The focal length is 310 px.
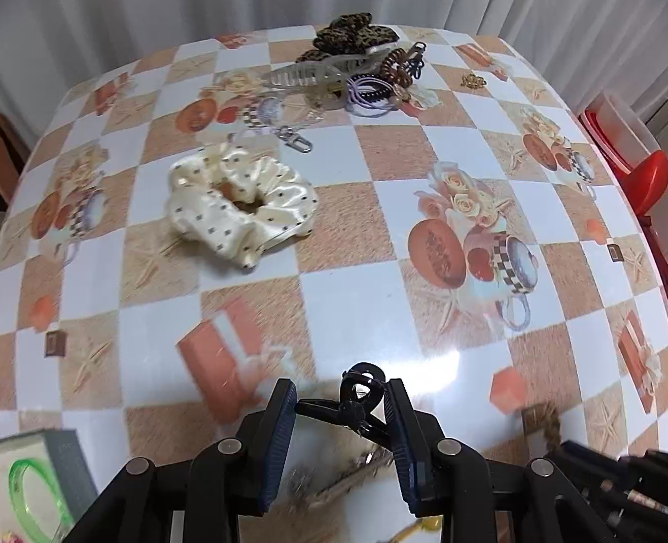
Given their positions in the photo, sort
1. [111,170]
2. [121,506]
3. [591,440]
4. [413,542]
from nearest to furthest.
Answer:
[121,506], [413,542], [591,440], [111,170]

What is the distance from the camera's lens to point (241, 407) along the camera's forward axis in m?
0.16

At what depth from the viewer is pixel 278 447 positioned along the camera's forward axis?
0.08 m

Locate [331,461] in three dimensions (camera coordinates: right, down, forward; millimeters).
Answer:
(-2, 106, 152)

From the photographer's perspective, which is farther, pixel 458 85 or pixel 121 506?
pixel 458 85

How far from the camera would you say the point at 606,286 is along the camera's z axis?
0.698 ft

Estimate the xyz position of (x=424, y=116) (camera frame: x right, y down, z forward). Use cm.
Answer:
(8.6, -15.2, 27.0)

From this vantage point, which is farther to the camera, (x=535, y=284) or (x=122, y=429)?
(x=535, y=284)

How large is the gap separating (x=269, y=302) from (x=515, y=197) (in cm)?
22.3

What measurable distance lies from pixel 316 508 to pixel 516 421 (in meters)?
0.14

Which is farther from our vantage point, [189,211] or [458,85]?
[458,85]

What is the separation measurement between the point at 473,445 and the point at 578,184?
0.30m

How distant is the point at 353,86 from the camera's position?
0.844 feet

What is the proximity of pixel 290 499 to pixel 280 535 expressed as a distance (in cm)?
2.6

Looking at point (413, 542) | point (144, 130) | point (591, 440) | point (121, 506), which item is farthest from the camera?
point (144, 130)

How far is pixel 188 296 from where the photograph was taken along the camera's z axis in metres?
0.18

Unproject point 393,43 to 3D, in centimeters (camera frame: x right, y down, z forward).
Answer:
(5.8, -23.4, 25.2)

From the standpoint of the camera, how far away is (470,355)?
18.2 centimetres

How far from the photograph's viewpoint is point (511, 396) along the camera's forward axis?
17.2 centimetres

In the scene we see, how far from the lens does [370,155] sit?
0.24 meters

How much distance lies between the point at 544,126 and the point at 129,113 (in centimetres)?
48.0

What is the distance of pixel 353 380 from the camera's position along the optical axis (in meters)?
0.12

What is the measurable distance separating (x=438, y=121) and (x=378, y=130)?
67mm
